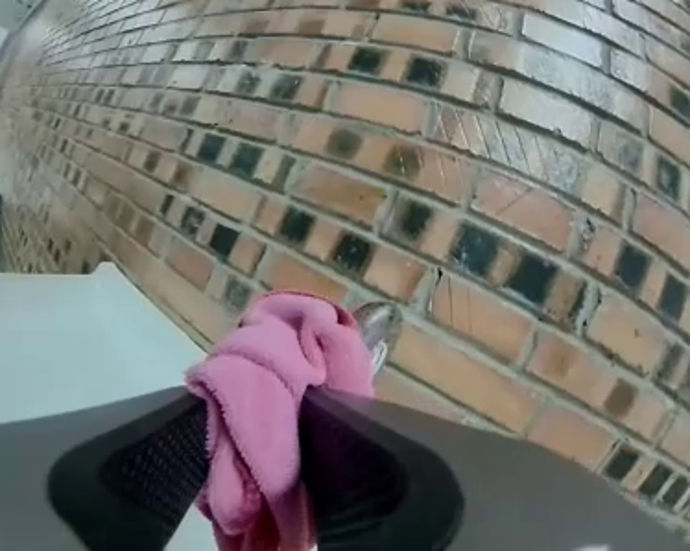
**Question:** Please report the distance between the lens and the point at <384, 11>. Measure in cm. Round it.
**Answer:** 30 cm

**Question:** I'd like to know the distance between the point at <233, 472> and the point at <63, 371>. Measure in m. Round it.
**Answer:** 0.37 m

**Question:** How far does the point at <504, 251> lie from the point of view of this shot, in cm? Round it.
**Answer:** 29 cm

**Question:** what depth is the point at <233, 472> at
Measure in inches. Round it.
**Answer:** 3 in

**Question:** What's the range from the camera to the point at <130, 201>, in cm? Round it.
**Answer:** 42 cm

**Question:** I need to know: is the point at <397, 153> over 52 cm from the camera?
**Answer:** No

